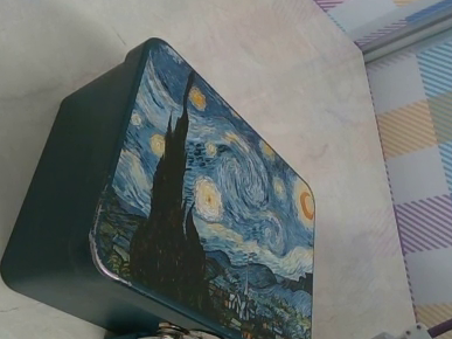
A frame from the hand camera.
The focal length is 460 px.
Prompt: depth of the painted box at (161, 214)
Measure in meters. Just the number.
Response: 0.203

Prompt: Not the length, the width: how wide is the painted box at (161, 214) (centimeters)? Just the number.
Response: 18.0

